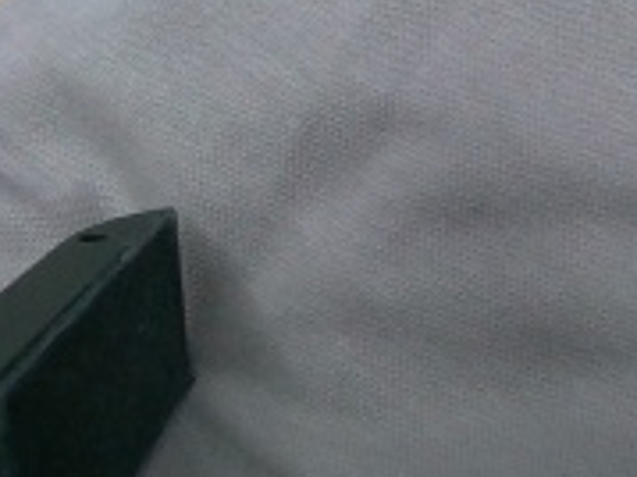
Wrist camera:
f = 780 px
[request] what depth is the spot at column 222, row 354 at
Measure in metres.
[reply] 0.098
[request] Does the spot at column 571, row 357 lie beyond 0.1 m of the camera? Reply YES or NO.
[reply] NO
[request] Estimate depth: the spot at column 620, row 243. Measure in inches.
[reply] 3.4
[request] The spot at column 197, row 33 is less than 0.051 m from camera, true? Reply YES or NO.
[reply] NO
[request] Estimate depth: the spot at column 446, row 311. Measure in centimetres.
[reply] 8.9
